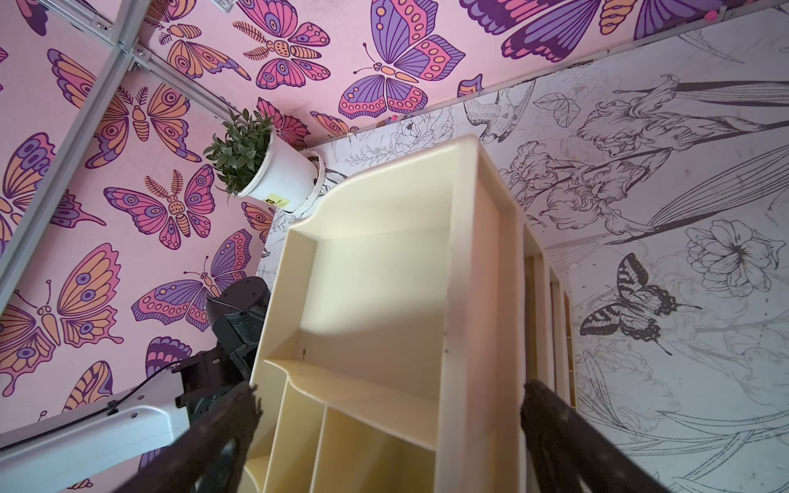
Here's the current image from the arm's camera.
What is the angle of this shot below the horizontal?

49 degrees

